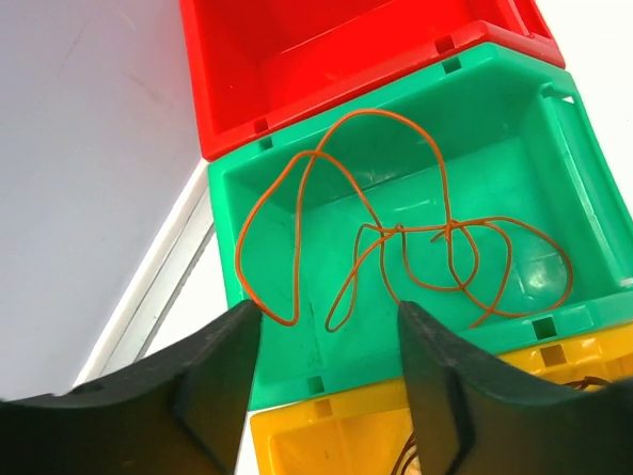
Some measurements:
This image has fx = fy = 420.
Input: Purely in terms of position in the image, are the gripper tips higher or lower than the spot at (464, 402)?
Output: higher
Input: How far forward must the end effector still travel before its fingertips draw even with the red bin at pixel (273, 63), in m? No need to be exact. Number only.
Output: 0.21
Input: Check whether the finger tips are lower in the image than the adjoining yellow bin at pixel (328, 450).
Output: no
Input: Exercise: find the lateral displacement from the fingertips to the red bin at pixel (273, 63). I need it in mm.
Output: 43 left
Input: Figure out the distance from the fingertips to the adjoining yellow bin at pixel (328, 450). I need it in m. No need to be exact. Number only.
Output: 0.10
